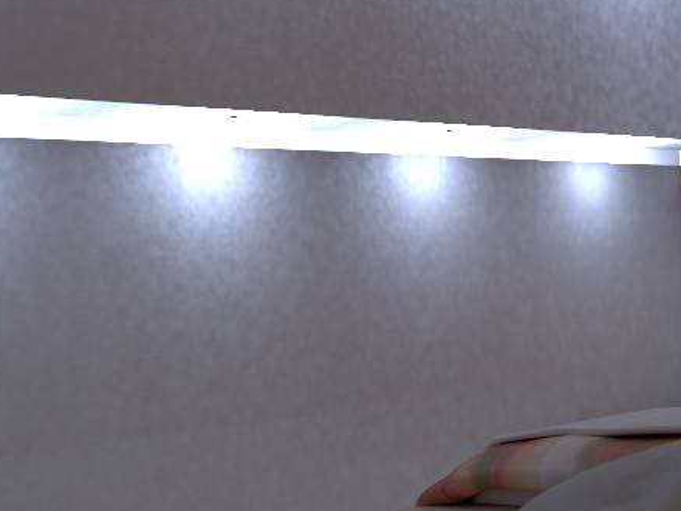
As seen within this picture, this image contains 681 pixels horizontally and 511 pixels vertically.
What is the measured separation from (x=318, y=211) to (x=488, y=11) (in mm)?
925

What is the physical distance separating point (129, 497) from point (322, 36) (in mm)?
1463

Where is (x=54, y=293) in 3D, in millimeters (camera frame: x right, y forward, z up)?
(-763, 3650, -101)

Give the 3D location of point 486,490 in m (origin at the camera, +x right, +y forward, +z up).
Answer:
(0.30, 2.80, -0.48)

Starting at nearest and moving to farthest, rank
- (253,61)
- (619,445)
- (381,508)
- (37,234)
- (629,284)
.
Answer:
(619,445) → (37,234) → (253,61) → (381,508) → (629,284)

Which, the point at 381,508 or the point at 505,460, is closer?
the point at 505,460

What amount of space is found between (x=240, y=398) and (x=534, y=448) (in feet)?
4.83

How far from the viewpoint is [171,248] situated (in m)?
3.94

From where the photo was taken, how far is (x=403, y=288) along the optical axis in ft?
15.1

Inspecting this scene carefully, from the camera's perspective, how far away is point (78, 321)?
369 cm

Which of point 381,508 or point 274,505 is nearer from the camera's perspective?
point 274,505

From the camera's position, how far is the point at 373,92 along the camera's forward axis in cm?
426

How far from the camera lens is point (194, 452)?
12.9 ft

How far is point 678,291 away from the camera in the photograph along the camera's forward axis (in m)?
5.76

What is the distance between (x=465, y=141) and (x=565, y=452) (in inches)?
91.7

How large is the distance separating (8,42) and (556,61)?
2.20 metres

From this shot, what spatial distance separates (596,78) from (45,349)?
2.41 metres

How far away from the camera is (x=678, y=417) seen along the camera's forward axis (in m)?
2.86

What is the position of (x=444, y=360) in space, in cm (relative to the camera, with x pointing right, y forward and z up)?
(36, 471, -36)

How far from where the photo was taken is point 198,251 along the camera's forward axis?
13.1 feet

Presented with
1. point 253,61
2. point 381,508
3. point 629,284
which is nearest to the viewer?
point 253,61

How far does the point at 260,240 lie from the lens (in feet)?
13.7

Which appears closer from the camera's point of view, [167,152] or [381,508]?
[167,152]
